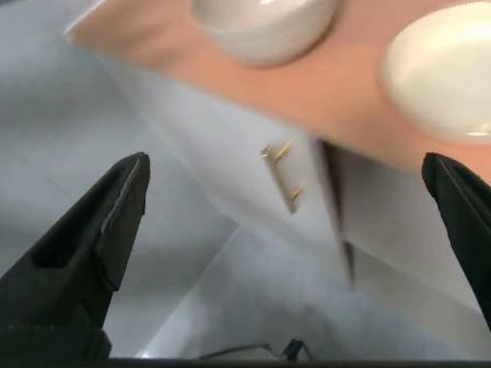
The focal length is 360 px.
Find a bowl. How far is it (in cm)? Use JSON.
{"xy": [269, 33], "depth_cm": 30.7}
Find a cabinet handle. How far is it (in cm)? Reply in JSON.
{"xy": [271, 154], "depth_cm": 40.6}
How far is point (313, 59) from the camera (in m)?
0.366
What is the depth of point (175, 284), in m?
1.042
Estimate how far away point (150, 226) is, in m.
0.871
